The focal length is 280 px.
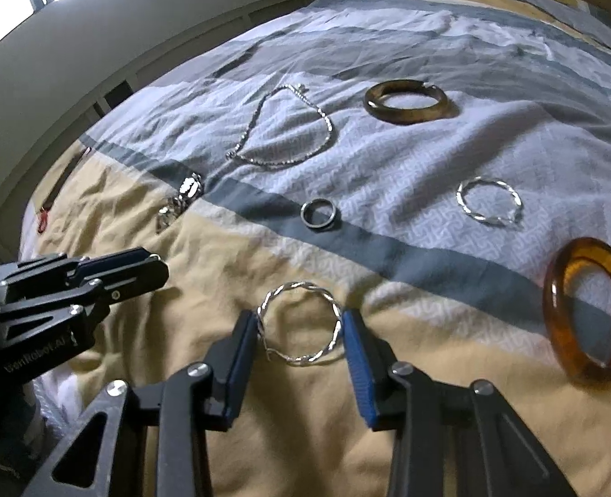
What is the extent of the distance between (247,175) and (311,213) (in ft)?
0.213

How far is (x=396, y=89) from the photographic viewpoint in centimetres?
22.1

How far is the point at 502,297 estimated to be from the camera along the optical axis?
0.330 ft

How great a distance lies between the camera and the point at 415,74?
23.7 centimetres

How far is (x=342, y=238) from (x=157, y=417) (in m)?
0.116

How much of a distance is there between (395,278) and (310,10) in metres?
1.055

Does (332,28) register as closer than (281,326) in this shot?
No

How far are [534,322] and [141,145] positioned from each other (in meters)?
0.406

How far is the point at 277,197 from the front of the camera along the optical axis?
0.567 feet

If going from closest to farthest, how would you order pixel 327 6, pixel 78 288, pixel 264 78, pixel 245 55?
pixel 78 288 → pixel 264 78 → pixel 245 55 → pixel 327 6

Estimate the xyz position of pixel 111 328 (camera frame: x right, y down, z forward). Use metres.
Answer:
(-0.130, 0.055, 0.148)

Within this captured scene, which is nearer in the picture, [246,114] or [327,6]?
[246,114]

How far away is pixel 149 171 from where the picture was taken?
245mm

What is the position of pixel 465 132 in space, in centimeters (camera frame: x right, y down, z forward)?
(11.2, -8.0, 15.9)

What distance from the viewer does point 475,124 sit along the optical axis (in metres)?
0.161

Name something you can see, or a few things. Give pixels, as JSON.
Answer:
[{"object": "dark ring", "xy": [319, 214]}, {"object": "amber bangle", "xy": [593, 312]}, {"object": "twisted silver bangle", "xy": [299, 328]}]

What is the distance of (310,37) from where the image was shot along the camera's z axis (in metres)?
0.410

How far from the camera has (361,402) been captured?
0.255ft
